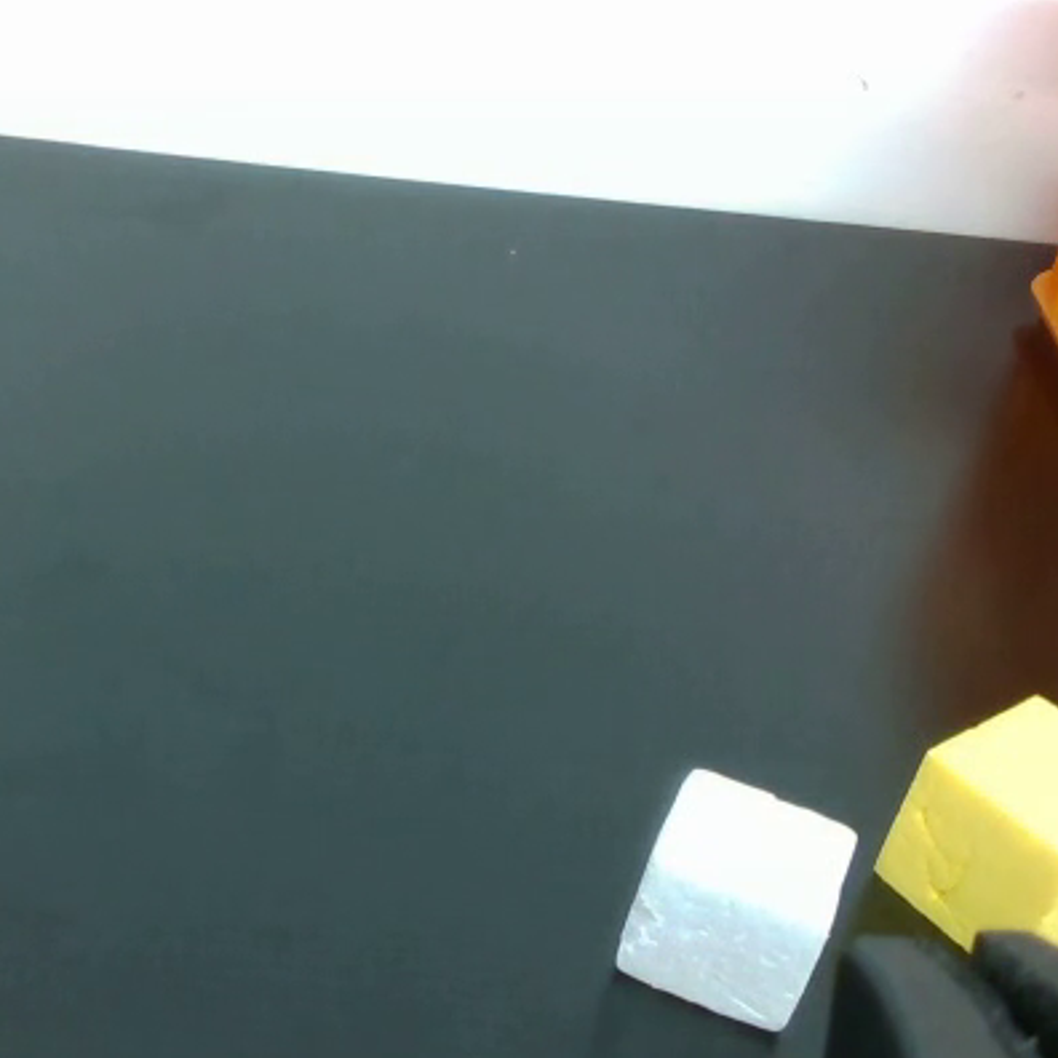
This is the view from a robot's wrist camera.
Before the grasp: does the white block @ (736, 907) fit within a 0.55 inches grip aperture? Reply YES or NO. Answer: NO
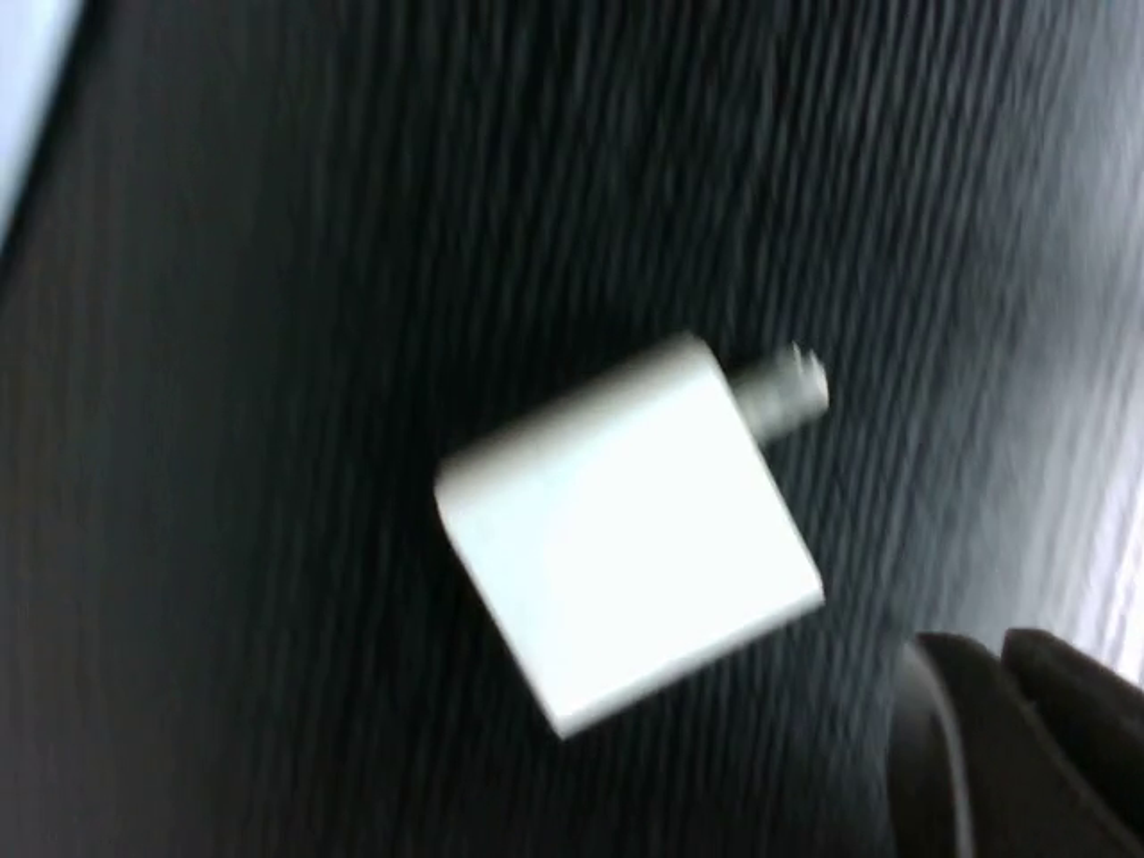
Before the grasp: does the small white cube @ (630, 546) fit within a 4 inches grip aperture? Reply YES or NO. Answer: YES
